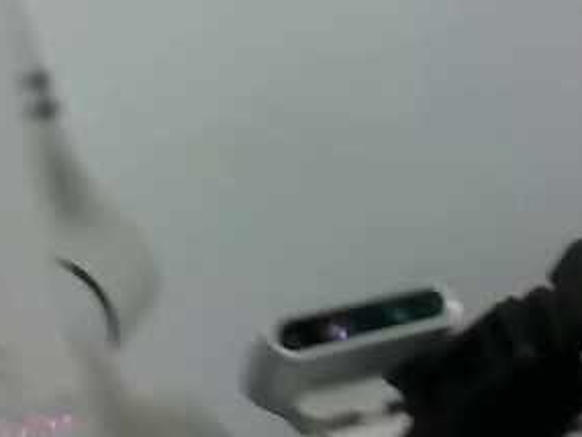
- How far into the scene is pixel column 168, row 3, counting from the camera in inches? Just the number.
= 32.3
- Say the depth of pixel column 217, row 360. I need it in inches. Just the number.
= 32.8
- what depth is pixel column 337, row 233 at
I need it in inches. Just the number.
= 32.1
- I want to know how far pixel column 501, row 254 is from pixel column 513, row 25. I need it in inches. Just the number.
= 5.8
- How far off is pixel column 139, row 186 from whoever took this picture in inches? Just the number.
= 32.8
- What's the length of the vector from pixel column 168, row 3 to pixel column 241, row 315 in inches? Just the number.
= 8.5
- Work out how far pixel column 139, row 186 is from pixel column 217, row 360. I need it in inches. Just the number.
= 5.0
